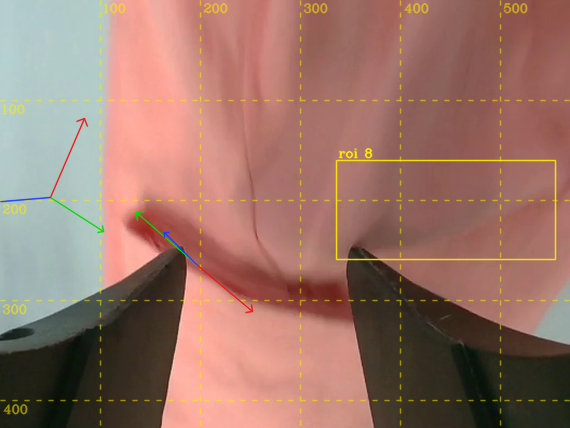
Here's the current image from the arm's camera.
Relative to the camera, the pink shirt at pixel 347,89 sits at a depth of 0.167 m.
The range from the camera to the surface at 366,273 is 0.127 m.
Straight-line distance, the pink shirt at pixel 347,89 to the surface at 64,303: 0.225 m.
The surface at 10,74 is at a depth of 0.233 m.
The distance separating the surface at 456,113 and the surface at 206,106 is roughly 0.104 m.
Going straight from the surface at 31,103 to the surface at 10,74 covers 0.021 m.
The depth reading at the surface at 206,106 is 0.190 m.
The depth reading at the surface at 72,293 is 0.263 m.
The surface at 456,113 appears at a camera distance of 0.155 m.
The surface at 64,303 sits 0.269 m from the camera.
